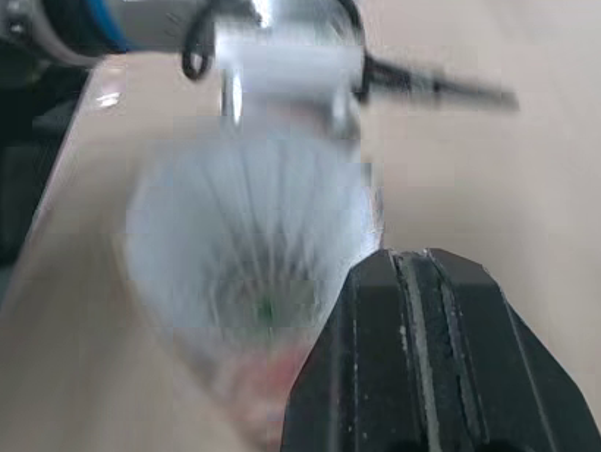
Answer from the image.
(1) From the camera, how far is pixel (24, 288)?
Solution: Maybe 342 millimetres.
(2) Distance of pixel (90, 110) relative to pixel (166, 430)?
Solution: Roughly 264 millimetres.
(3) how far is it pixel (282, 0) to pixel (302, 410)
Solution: 218 millimetres
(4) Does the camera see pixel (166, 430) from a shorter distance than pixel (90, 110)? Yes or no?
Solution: yes
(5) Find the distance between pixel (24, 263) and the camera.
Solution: Pixel (24, 263) sits about 353 millimetres away.
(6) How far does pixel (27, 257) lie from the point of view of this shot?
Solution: The camera is 355 millimetres from pixel (27, 257).
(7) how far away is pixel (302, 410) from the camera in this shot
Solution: Estimated at 62 millimetres.
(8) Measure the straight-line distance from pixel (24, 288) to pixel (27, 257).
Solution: 22 millimetres
